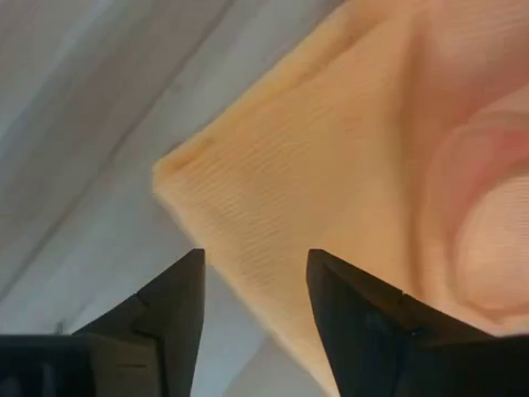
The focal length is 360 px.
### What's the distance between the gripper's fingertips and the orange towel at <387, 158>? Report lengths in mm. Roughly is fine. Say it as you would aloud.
Seventy-eight millimetres

